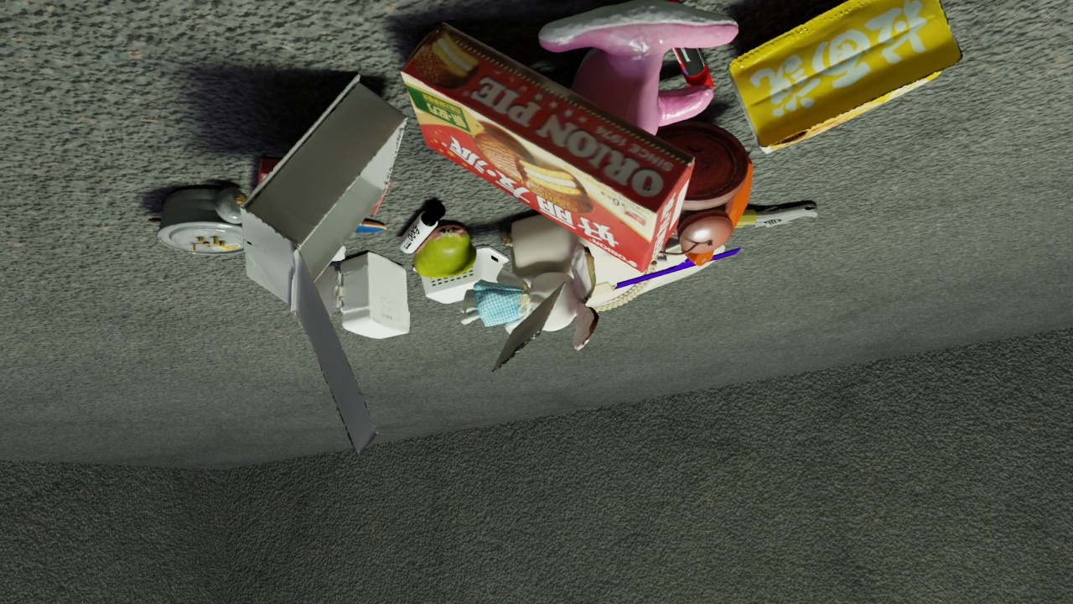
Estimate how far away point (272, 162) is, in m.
0.831
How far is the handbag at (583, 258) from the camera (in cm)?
107.0
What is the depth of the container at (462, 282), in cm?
115.0
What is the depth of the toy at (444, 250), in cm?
104.0
